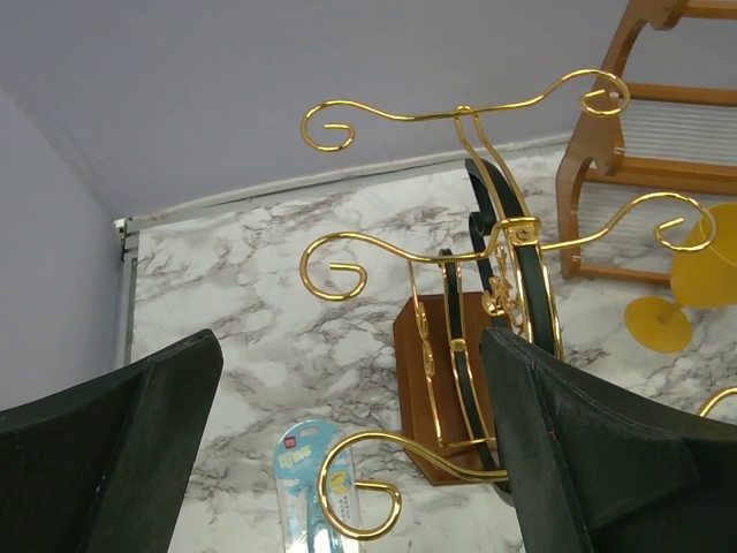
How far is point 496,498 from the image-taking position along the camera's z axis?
44.3 centimetres

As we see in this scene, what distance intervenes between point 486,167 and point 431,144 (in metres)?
0.41

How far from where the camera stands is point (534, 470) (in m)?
0.11

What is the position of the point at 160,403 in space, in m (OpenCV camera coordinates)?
(-0.050, 0.029, 0.106)

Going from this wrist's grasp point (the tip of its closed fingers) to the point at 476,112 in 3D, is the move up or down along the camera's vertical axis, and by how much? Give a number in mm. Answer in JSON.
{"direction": "up", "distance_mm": 146}

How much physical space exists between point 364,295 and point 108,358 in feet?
1.07

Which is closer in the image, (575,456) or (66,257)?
(575,456)

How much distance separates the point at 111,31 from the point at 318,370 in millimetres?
422

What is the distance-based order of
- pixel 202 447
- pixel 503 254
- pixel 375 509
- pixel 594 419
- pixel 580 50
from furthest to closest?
1. pixel 580 50
2. pixel 202 447
3. pixel 375 509
4. pixel 503 254
5. pixel 594 419

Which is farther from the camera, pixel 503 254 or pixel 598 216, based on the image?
pixel 598 216

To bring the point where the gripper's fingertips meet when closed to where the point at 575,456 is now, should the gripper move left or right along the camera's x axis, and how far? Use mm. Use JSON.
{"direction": "right", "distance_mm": 46}

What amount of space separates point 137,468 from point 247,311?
0.48 metres

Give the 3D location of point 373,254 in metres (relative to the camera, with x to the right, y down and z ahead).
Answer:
(0.001, -0.038, 0.605)

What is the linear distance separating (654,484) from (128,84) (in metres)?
0.61

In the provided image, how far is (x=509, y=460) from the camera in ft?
0.41

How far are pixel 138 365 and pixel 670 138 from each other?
0.61 meters

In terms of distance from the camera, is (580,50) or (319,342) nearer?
(319,342)

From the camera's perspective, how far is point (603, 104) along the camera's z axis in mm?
369

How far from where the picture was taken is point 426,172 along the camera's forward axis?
68.2 cm

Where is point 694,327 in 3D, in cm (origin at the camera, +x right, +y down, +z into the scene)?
(38.4, 5.4, 53.2)

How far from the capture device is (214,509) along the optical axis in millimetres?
445

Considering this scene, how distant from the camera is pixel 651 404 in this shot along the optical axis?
0.08 metres

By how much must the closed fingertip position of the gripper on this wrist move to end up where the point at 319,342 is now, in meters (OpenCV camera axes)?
(-0.056, 0.053, 0.389)

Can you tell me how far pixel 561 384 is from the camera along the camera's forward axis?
0.10 meters

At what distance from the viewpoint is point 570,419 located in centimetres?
8.7

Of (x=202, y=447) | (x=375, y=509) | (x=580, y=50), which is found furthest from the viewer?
(x=580, y=50)

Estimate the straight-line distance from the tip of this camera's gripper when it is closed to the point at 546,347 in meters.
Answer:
0.13
